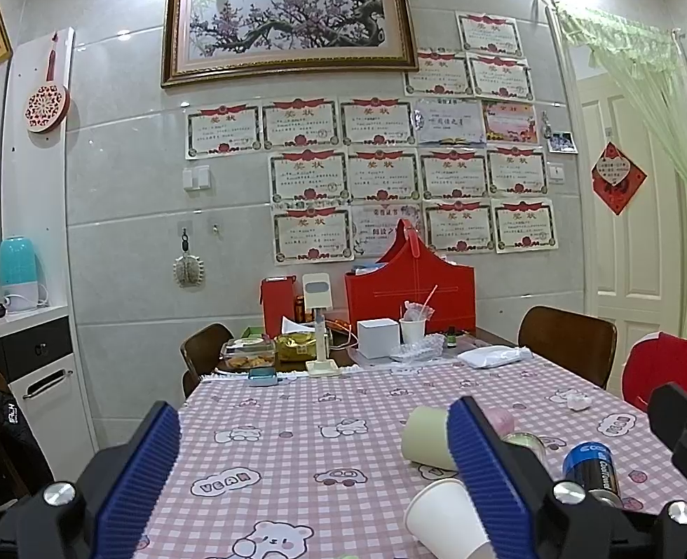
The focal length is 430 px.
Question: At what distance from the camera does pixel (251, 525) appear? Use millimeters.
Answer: 412 millimeters.

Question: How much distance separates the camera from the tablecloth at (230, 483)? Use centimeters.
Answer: 50.1 centimeters.

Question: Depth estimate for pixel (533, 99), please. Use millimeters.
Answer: 1532 millimeters.

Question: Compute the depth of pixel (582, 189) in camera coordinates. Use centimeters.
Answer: 157.3 centimeters.

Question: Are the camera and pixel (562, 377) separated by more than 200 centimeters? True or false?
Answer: False.

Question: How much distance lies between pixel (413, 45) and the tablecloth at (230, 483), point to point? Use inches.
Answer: 61.4 inches.

